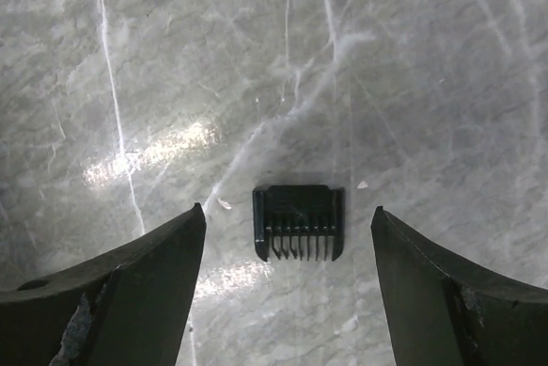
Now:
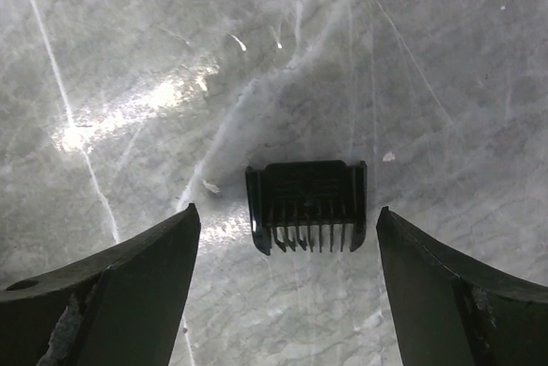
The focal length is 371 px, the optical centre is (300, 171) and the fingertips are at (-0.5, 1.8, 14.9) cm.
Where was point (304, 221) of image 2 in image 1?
[296, 233]
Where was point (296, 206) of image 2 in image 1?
[290, 219]
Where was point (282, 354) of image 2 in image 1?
[272, 355]
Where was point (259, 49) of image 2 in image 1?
[268, 101]
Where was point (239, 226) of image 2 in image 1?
[244, 236]
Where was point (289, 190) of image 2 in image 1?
[285, 206]
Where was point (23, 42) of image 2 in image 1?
[96, 89]
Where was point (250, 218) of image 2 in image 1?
[253, 229]
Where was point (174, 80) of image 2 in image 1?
[203, 121]
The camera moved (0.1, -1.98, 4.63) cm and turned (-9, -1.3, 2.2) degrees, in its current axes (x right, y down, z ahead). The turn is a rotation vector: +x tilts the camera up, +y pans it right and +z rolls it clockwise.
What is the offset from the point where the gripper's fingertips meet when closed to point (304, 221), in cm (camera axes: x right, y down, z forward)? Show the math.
Match in image 1: (296, 233)
Lens distortion: small
Corrected for the turn = (296, 233) rotated by (9, 1.3, -2.2) degrees = (306, 174)
Disparity in y = 174 - 221 = -47 px
Pixels from centre = 174 - 171 = 3 px
Depth = (focal length * move down - pixels from centre * move ahead) / disparity = (371 * (-1.98) - 3 * 4.63) / (-47) = (-734.58 - 13.89) / (-47) = -748.47 / (-47) = 15.9 cm
Right of the camera = (x - centre x) * depth / focal length = (304 - 300) * 15.9 / 371 = 0.2 cm
Down from the camera = (y - centre y) * depth / focal length = (221 - 171) * 15.9 / 371 = 2.1 cm
Offset = (right, down, depth) - fingertips = (0.2, 2.1, 15.9) - (-0.5, 1.8, 14.9) = (0.7, 0.3, 1.0) cm
If I closed now, would that point be between the fingertips? yes
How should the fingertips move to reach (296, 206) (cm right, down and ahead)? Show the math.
Match in image 1: (290, 219)
Lens distortion: small
Corrected for the turn = (290, 219) rotated by (9, 1.3, -2.2) degrees = (299, 161)
Disparity in y = 161 - 206 = -45 px
Pixels from centre = 161 - 171 = -10 px
Depth = (focal length * move down - pixels from centre * move ahead) / disparity = (371 * (-1.98) - (-10) * 4.63) / (-45) = (-734.58 - (-46.3)) / (-45) = -688.28 / (-45) = 15.3 cm
Right of the camera = (x - centre x) * depth / focal length = (296 - 300) * 15.3 / 371 = -0.2 cm
Down from the camera = (y - centre y) * depth / focal length = (206 - 171) * 15.3 / 371 = 1.4 cm
Offset = (right, down, depth) - fingertips = (-0.2, 1.4, 15.3) - (-0.5, 1.8, 14.9) = (0.3, -0.4, 0.4) cm
If I closed now, would that point be between the fingertips? maybe
